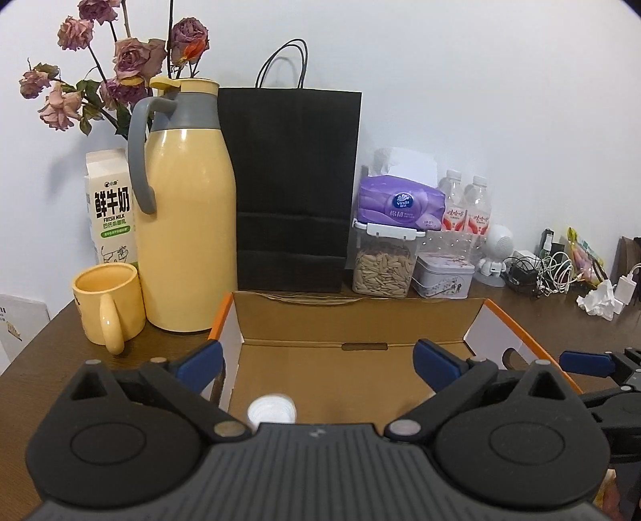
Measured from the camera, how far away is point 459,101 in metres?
0.500

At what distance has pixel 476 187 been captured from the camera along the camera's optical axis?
547 millimetres

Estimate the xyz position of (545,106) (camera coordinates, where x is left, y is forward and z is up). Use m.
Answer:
(-0.564, 0.498, 0.400)

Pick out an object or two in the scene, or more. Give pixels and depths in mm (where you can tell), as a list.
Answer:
- milk carton [109, 204]: 363 mm
- white bottle cap [272, 410]
- black paper bag [292, 188]: 445 mm
- open cardboard box [360, 304]: 342 mm
- yellow thermos [184, 224]: 308 mm
- seed jar [382, 264]: 477 mm

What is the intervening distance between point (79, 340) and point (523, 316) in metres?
0.727

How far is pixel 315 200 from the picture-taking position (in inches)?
17.78

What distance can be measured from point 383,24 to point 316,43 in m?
0.143

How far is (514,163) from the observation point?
1.817 ft

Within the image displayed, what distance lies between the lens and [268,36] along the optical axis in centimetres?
43.2

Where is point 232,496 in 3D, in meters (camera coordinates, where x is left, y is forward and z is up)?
(0.015, 0.039, -0.040)

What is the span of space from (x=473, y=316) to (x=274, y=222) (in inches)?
12.85

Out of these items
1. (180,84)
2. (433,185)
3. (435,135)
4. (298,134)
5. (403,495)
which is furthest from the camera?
(435,135)

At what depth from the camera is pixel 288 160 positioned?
1.411 feet

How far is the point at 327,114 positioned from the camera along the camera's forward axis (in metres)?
0.402

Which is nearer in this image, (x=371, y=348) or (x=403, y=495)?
(x=403, y=495)

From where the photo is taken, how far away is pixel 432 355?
0.119 metres

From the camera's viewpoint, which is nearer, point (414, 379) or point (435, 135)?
point (414, 379)

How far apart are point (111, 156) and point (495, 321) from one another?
1.968 feet
